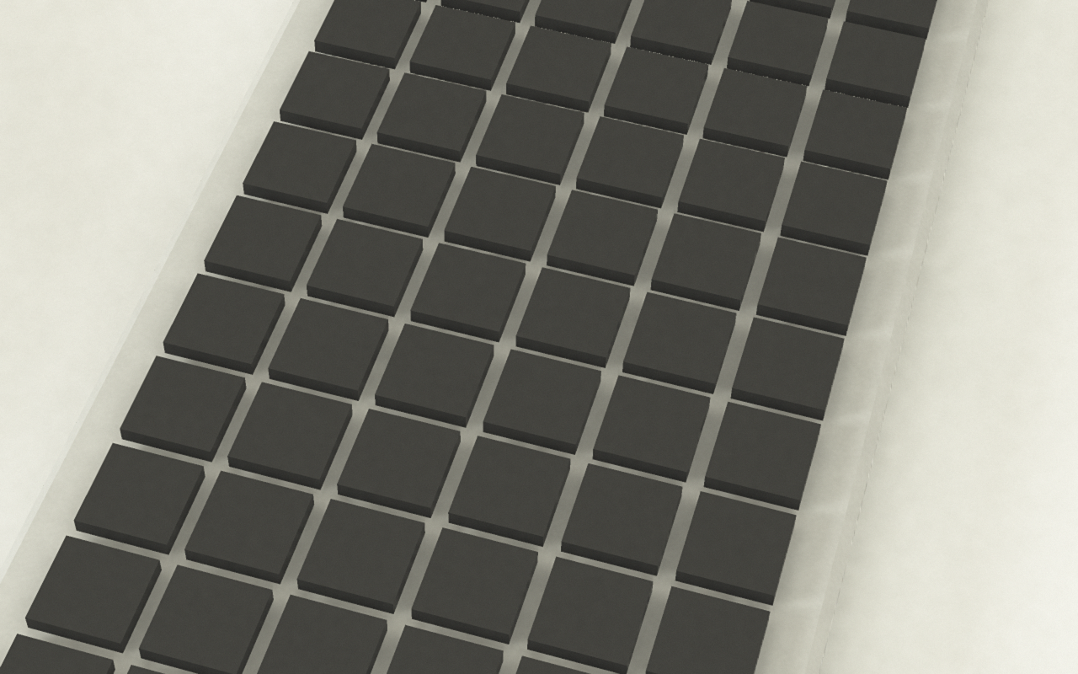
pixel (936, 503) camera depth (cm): 40
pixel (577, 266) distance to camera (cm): 42
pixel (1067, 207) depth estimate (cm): 45
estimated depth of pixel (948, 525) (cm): 40
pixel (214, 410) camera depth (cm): 39
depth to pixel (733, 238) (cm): 42
